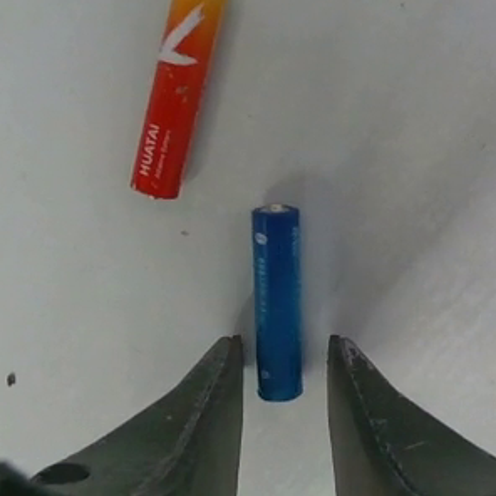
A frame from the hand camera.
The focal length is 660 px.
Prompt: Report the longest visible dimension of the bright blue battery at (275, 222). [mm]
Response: roughly 45 mm

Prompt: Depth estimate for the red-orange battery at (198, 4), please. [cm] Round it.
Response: roughly 12 cm

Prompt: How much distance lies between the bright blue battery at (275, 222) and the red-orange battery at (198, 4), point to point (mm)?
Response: roughly 45 mm

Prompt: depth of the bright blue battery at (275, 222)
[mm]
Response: roughly 137 mm

